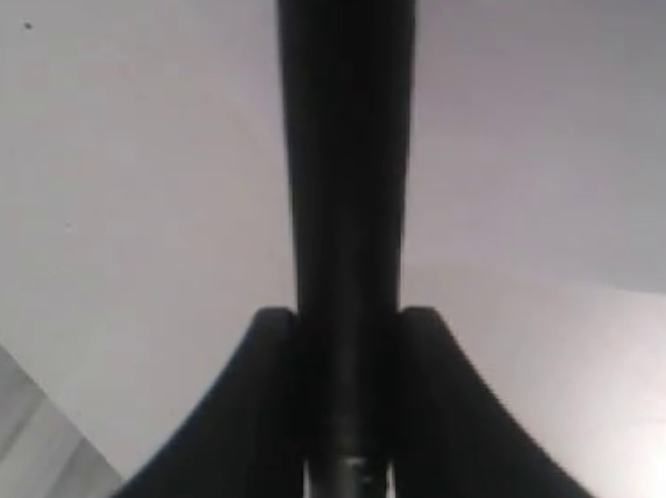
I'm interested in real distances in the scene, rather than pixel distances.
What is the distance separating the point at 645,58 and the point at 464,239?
0.058 metres

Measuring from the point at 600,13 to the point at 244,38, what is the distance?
61 millimetres

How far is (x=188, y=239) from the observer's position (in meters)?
0.219

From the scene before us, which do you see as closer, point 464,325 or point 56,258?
point 464,325

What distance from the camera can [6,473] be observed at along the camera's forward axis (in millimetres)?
559

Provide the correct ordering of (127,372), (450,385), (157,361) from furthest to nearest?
(127,372) → (157,361) → (450,385)

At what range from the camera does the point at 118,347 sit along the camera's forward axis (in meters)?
0.326

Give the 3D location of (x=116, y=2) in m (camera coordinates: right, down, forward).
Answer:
(-0.038, -0.043, 0.153)

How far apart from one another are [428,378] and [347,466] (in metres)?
0.027

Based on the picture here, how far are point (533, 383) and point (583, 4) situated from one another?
104mm

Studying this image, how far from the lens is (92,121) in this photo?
194 mm

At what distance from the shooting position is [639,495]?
8.23 inches

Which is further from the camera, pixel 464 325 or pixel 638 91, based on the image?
pixel 464 325

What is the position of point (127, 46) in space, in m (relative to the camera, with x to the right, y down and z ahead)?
(-0.038, -0.038, 0.162)

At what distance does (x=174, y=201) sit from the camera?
20.5 centimetres

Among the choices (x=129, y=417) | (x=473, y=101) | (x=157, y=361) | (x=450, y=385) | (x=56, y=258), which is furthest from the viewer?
(x=129, y=417)

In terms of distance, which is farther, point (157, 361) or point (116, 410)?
point (116, 410)

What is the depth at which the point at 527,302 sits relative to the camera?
0.166m

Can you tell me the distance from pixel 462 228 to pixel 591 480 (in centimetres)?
9.0

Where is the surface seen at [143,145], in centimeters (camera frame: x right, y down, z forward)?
(-4.1, -2.2, 19.1)

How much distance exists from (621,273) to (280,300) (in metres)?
0.097

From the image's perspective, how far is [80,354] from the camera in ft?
1.192

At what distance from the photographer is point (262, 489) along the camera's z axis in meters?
0.080
